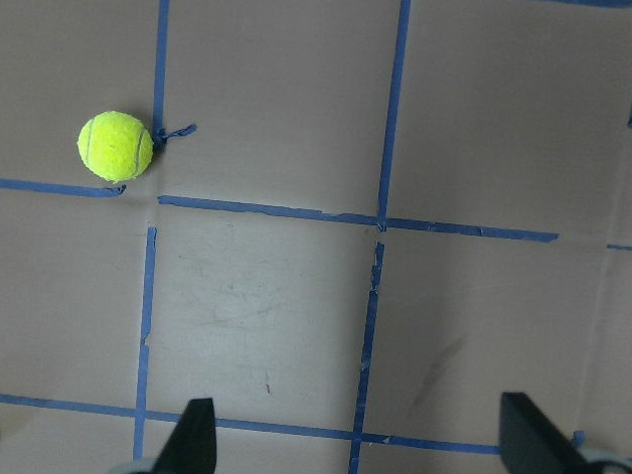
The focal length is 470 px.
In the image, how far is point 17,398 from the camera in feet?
1.705

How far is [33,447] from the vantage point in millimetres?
526

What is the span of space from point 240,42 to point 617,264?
1.486 feet

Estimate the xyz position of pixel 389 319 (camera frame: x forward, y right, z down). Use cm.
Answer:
(49.8, 7.9, 8.8)

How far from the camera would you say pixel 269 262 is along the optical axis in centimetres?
49.4

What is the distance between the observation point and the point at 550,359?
0.499 meters

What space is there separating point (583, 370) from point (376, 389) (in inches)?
8.80

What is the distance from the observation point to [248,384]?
0.511 m

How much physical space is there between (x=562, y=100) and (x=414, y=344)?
294mm

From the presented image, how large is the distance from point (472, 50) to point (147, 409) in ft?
1.684

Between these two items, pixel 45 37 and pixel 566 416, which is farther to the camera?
pixel 566 416

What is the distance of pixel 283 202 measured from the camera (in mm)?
487

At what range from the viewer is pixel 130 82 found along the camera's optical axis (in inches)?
18.75

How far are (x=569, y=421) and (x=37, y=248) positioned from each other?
1.986ft

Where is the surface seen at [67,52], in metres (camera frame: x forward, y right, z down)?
(0.474, -0.253, -0.188)

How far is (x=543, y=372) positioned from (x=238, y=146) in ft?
1.333

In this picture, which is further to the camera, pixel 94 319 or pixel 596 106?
pixel 94 319

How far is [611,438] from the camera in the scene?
0.507 m

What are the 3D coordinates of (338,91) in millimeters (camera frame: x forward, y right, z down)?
(473, 23, -148)

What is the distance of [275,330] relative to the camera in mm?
503

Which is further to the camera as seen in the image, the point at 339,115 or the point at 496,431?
the point at 496,431
